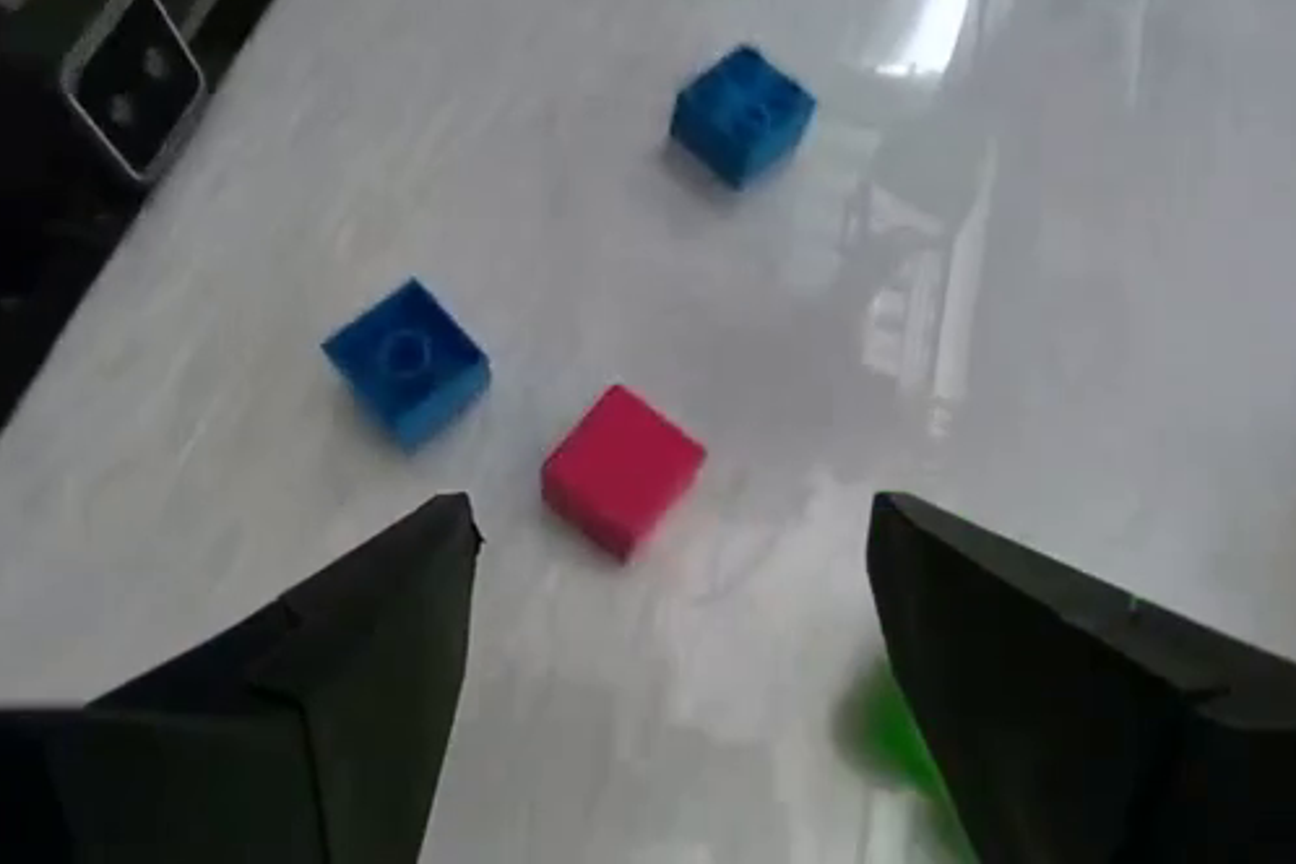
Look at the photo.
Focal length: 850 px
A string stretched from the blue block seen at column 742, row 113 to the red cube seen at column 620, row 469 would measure 5 inches.
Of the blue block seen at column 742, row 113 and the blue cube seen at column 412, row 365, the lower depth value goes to the blue cube.
